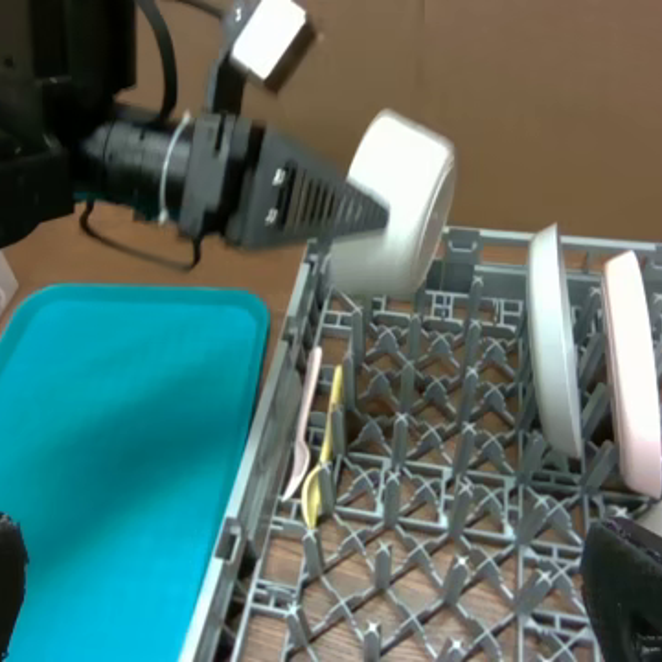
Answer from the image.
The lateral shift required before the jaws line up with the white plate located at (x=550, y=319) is 162 millimetres to the right.
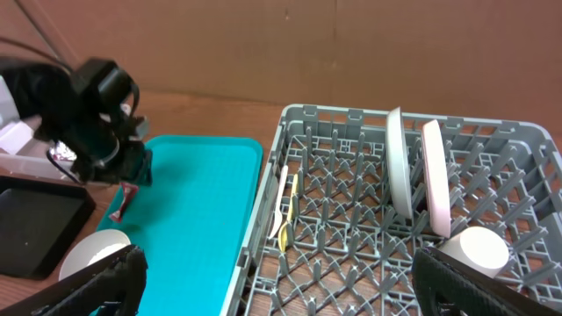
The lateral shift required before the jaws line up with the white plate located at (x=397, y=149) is 162 millimetres to the right.
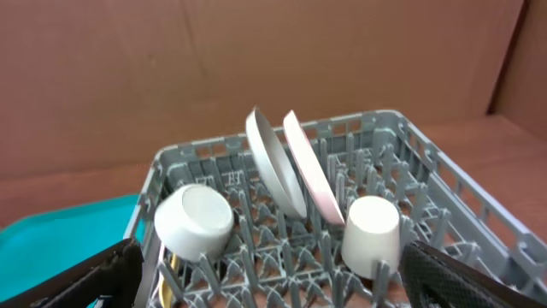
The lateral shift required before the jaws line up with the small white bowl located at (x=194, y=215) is 105 millimetres to the left.
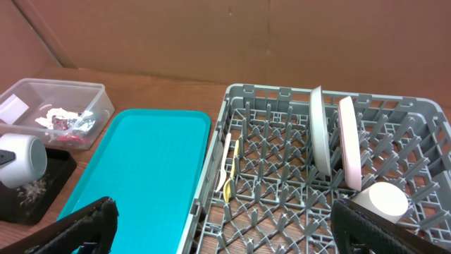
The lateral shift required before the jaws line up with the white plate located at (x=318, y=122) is 162 millimetres to the right.
